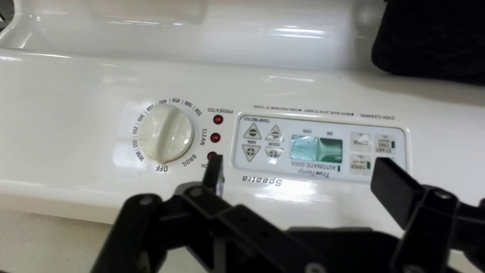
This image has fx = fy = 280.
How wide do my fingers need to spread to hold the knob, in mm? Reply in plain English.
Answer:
That'd be about 49 mm.
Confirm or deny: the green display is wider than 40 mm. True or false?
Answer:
False.
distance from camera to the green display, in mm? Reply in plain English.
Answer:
It's about 243 mm away.
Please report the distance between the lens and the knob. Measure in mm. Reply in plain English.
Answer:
Close to 238 mm.
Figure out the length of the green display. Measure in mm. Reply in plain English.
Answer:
43 mm, roughly.
